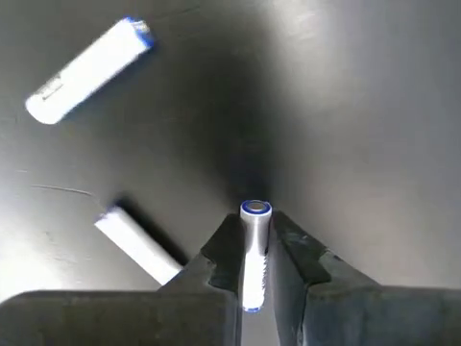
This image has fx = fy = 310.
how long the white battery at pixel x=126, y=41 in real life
I make the white battery at pixel x=126, y=41 about 4.9 cm.
